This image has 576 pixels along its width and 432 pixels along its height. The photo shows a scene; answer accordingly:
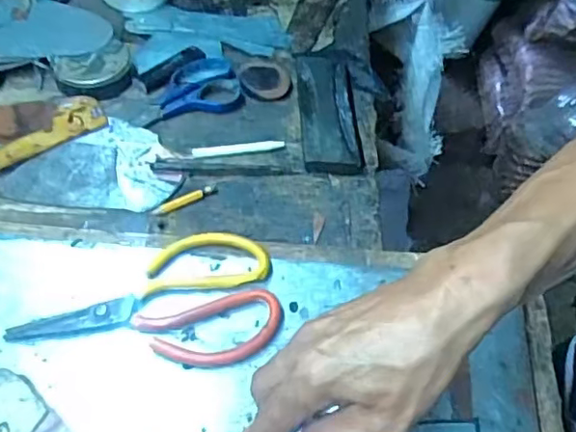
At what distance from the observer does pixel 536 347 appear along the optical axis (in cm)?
41.2

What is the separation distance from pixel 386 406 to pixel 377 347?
0.029m

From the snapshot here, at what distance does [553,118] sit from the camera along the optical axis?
1509 millimetres

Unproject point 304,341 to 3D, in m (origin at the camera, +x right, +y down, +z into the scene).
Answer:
(0.009, 0.067, 0.311)

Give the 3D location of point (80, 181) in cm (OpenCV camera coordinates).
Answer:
(-18.1, -3.0, 51.4)

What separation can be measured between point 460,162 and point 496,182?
0.117 m

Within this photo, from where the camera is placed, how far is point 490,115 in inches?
72.24

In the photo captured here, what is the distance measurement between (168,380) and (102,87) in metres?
0.314

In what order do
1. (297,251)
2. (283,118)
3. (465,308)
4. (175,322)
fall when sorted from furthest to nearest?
(283,118) > (297,251) > (175,322) > (465,308)

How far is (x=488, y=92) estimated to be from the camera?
73.95 inches

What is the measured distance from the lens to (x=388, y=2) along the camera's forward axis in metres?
0.949

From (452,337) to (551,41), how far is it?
1.628 meters

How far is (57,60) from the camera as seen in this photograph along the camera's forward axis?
0.577 m

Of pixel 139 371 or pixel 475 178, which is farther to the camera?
pixel 475 178

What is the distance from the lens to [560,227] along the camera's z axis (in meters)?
0.300

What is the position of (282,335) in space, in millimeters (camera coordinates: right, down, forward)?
(-4, 83, 409)

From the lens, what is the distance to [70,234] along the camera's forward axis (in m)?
0.458

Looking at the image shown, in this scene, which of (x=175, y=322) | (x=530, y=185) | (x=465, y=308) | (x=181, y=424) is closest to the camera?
(x=465, y=308)

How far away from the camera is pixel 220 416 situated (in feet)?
1.238

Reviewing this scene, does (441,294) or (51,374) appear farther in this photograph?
(51,374)

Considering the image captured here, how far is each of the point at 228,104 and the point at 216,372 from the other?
285 millimetres

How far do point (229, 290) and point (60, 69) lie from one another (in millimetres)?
301

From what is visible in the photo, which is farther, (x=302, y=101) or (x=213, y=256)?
(x=302, y=101)
